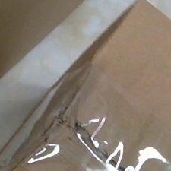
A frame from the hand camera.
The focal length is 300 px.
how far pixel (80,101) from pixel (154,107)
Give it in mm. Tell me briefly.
31 millimeters or so.
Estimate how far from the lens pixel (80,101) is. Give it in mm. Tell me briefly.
It's about 110 millimeters away.
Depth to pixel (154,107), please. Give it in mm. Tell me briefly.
120 millimeters from the camera.
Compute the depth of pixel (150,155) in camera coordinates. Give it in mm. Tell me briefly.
Its depth is about 114 millimeters.
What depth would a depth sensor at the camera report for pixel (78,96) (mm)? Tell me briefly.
Around 110 millimeters.
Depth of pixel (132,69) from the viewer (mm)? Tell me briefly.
The camera is 122 millimeters from pixel (132,69).
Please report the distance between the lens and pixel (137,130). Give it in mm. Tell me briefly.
115 millimeters from the camera.
